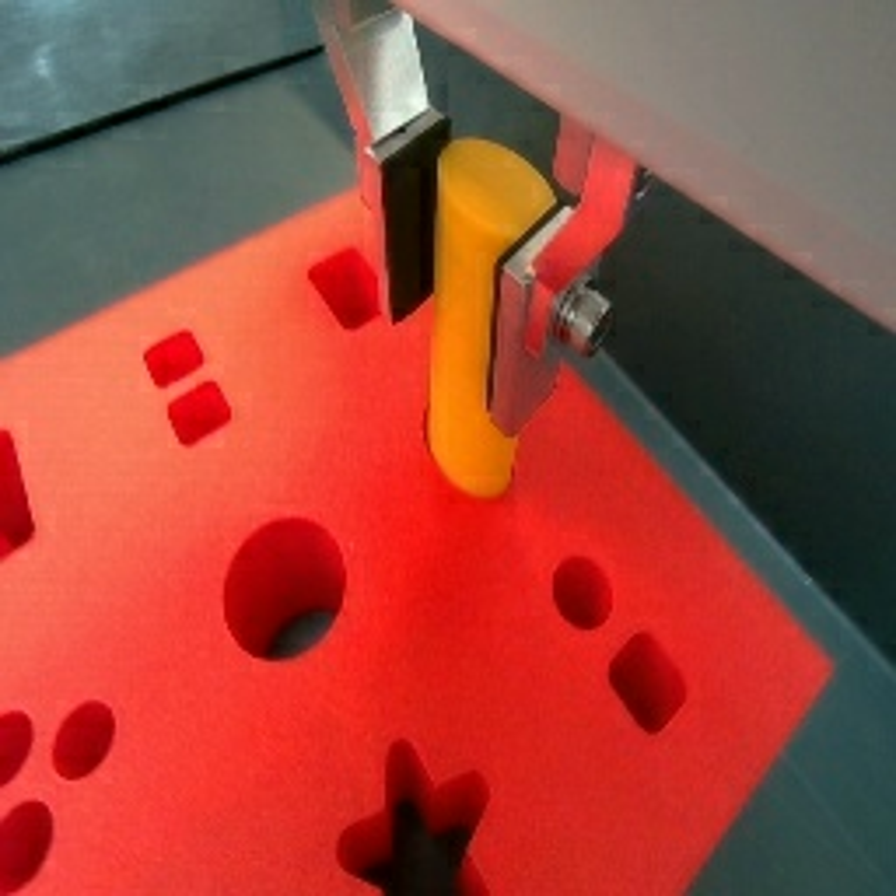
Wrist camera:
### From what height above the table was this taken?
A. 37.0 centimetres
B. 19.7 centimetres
B

